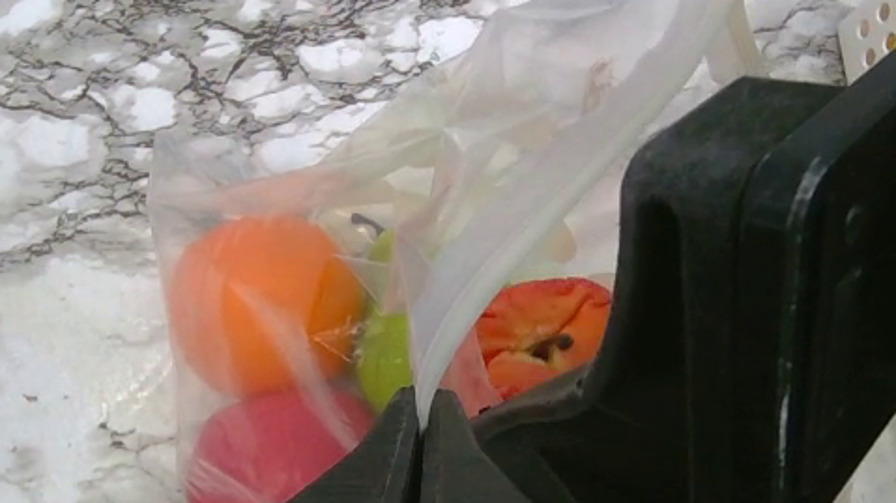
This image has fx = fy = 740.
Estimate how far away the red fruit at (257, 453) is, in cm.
26.3
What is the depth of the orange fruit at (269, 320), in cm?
28.6
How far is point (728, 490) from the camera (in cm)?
8.1
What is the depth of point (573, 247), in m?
0.350
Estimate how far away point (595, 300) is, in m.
0.239
